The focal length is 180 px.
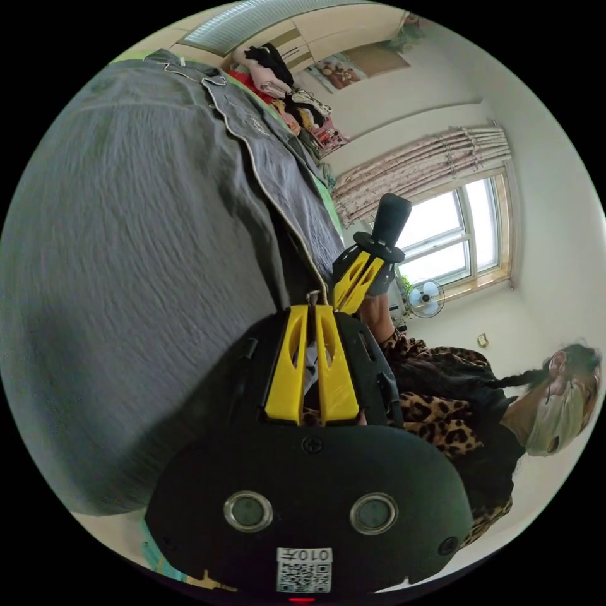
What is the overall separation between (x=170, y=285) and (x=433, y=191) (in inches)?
91.29

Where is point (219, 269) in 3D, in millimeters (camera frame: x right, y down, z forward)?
(-61, -29, 117)

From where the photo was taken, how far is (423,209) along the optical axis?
1.773m

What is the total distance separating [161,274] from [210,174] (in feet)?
0.362

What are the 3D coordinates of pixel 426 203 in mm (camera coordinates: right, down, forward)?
(1528, -1336, 1694)

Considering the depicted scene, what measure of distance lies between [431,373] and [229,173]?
43.0cm

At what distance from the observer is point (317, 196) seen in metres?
0.383

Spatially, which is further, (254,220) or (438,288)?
(438,288)

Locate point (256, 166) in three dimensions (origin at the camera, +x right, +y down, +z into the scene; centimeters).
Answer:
(-6.1, -18.0, 17.6)

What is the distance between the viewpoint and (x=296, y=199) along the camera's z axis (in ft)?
0.870

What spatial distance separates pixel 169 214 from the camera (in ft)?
0.294

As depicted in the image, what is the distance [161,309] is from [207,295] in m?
0.032

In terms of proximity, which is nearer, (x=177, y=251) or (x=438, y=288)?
(x=177, y=251)

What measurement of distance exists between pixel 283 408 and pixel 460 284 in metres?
3.201

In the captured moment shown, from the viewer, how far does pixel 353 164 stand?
1449mm

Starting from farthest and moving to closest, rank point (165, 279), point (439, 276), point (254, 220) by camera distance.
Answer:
point (439, 276) → point (254, 220) → point (165, 279)

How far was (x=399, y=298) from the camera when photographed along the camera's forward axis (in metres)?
2.431

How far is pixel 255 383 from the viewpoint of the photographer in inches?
2.84

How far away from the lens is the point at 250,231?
150 mm

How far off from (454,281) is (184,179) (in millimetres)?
3185

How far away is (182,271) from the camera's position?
0.093 m

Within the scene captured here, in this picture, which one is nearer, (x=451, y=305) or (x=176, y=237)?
(x=176, y=237)

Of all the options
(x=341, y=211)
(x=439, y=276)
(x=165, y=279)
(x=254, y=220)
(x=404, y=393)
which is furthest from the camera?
(x=439, y=276)
